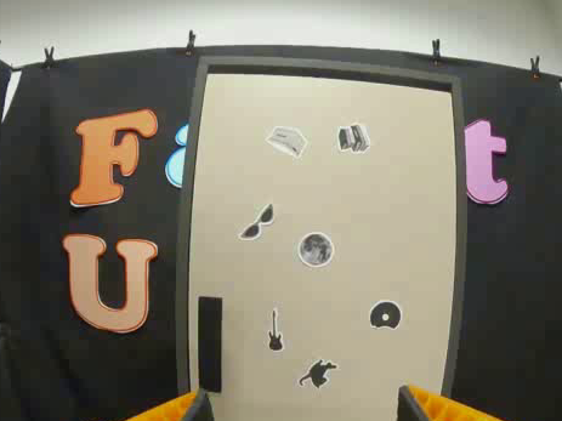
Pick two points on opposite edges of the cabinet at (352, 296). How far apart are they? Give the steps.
Actual size ≈ 35.3 cm
Edges: (189, 290), (452, 301)
Apparent size = √((452 - 189)² + (301 - 290)²) = 263 px
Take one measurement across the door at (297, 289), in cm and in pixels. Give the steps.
Actual size ≈ 34.9 cm
Edges: (192, 285), (453, 297)
Apparent size = √((453 - 192)² + (297 - 285)²) = 261 px
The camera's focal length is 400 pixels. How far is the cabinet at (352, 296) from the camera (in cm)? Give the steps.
Distance from the camera = focal length · actual size / apparent size = 400 · 35.3 / 263 = 53.7 cm
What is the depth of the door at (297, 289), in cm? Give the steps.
Distance from the camera = focal length · actual size / apparent size = 400 · 34.9 / 261 = 53.5 cm
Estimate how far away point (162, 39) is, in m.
1.202
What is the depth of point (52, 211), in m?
1.022
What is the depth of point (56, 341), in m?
0.983
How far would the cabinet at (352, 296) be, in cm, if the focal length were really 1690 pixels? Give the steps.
Distance from the camera = focal length · actual size / apparent size = 1690 · 35.3 / 263 = 226.8 cm
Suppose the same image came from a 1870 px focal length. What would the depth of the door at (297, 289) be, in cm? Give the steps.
Distance from the camera = focal length · actual size / apparent size = 1870 · 34.9 / 261 = 250.0 cm
